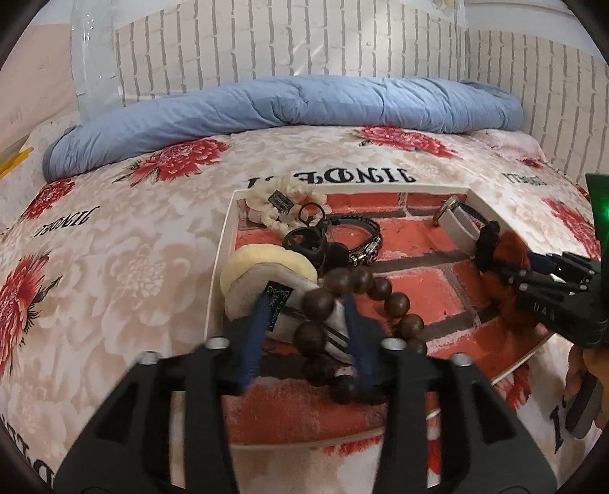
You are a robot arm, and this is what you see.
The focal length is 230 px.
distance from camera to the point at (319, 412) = 4 inches
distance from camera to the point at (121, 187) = 15 inches
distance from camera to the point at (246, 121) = 23 inches
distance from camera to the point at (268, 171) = 15 inches
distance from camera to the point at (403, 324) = 6 inches
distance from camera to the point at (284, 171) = 15 inches
